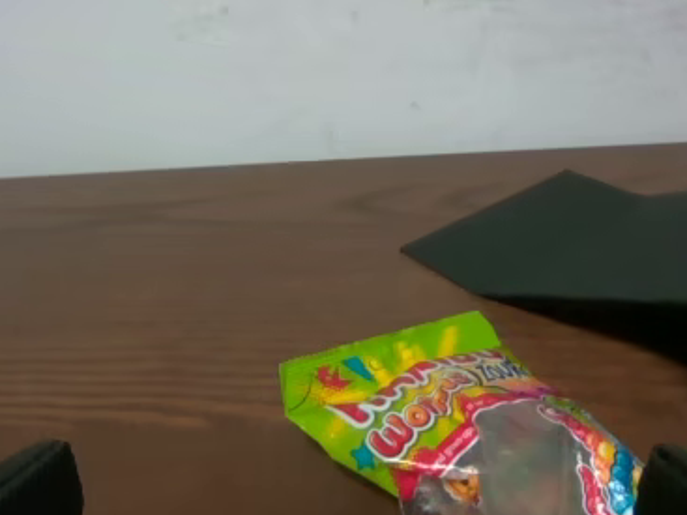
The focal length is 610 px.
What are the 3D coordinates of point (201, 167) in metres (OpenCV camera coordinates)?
(-0.146, -0.092, 0.626)

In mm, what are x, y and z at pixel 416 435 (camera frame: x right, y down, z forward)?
(31, 74, 254)

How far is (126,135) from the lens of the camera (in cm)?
63.1

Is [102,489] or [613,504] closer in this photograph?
[613,504]

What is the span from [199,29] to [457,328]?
0.397 metres

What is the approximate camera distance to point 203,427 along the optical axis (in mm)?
325

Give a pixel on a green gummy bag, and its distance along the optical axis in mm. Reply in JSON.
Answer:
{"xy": [500, 456], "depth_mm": 243}

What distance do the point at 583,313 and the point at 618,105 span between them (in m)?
0.299

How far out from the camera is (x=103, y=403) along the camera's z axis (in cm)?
34.6

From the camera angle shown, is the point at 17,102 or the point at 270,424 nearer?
the point at 270,424

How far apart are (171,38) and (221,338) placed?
0.331 m

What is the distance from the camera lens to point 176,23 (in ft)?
1.869

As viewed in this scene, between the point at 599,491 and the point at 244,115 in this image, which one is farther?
the point at 244,115

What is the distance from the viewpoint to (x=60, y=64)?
1.957 ft

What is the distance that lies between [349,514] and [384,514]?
1.6 centimetres

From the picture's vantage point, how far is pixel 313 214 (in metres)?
0.522

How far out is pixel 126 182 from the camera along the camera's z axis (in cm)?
60.9

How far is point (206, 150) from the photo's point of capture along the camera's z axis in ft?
2.080
